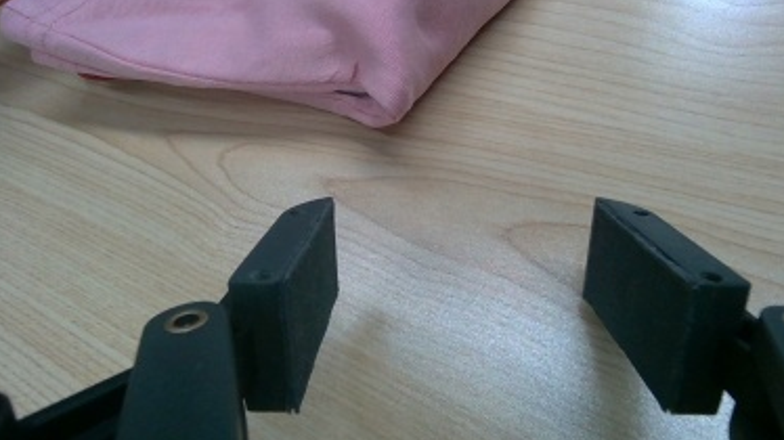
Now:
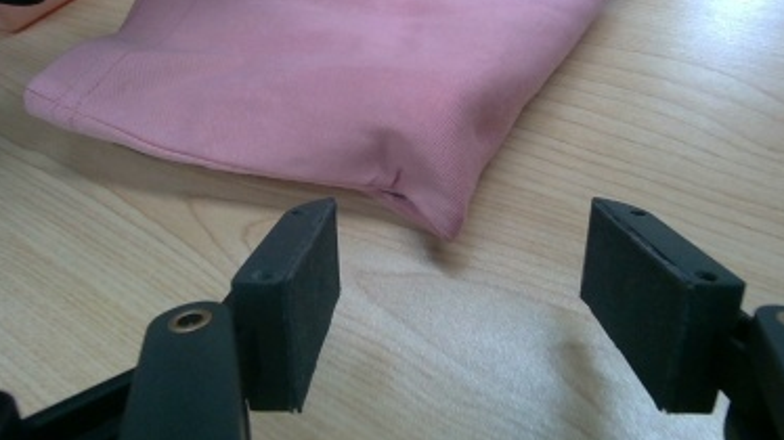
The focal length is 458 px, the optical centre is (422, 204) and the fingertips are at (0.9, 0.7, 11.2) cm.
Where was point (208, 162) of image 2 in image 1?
[177, 75]
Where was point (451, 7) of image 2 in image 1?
out of view
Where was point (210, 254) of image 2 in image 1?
[189, 179]
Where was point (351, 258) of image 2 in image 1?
[317, 170]
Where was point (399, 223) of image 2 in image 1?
[359, 134]
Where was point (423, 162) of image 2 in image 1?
[374, 48]
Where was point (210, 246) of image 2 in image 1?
[188, 172]
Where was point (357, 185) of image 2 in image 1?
[318, 85]
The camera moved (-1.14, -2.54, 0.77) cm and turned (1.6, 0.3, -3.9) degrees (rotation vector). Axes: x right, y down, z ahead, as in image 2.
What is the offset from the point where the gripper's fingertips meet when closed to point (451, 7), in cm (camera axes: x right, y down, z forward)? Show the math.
Match in image 1: out of view, so can't triangulate
Estimated depth: about 17.5 cm
Right of the camera = (x - centre x) * depth / focal length = (451 - 422) * 17.5 / 458 = 1.1 cm
Down from the camera = (y - centre y) * depth / focal length = (7 - 204) * 17.5 / 458 = -7.5 cm
Offset = (right, down, depth) - fingertips = (1.1, -7.5, 17.5) - (0.9, 0.7, 11.2) = (0.2, -8.2, 6.3) cm
If I closed now, would that point be between the fingertips? no
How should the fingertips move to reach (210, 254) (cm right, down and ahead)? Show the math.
Match in image 1: (189, 179)
Lens distortion: small
Without the rotation = (189, 179) rotated by (-1.6, -0.3, 3.9) degrees = (188, 176)
Disparity in y = 176 - 254 = -78 px
Pixels from centre = 176 - 204 = -28 px
Depth = (focal length * move down - pixels from centre * move ahead) / disparity = (458 * (-2.54) - (-28) * 0.77) / (-78) = (-1163.32 - (-21.56)) / (-78) = -1141.76 / (-78) = 14.6 cm
Right of the camera = (x - centre x) * depth / focal length = (210 - 422) * 14.6 / 458 = -6.8 cm
Down from the camera = (y - centre y) * depth / focal length = (254 - 204) * 14.6 / 458 = 1.6 cm
Offset = (right, down, depth) - fingertips = (-6.8, 1.6, 14.6) - (0.9, 0.7, 11.2) = (-7.7, 0.9, 3.4) cm
If I closed now, would that point be between the fingertips? no
